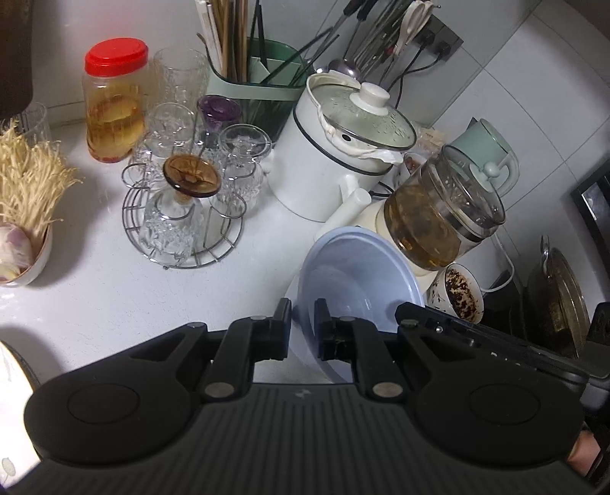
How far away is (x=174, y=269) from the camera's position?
32.7cm

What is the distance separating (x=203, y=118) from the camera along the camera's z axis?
11.67 inches

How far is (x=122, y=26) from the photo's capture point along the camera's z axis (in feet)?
0.84

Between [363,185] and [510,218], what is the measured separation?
702 mm

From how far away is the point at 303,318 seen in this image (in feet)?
0.49

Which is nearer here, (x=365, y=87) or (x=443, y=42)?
(x=365, y=87)

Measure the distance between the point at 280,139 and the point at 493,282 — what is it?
0.66m

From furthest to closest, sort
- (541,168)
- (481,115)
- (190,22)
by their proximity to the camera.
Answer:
1. (481,115)
2. (541,168)
3. (190,22)

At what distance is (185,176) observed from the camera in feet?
0.79

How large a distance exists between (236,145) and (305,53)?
278mm

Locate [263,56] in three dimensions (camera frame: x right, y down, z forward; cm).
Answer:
(-6.4, -28.6, 37.8)

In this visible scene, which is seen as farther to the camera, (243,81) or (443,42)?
(443,42)

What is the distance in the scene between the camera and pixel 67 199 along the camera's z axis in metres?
0.29

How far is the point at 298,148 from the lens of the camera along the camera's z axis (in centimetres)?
37.8

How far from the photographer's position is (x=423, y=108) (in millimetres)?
794

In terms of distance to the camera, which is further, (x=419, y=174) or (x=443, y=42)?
(x=443, y=42)

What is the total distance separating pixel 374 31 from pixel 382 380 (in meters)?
0.51

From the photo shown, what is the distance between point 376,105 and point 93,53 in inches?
15.48

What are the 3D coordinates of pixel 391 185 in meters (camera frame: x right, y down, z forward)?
(0.190, -0.119, 0.602)

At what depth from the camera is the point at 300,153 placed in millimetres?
378

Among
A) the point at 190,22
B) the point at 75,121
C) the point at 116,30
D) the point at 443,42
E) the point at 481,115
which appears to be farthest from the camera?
the point at 481,115

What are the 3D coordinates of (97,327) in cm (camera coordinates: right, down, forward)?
(-23.1, 9.9, 24.6)

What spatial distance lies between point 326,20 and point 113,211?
1.565 feet
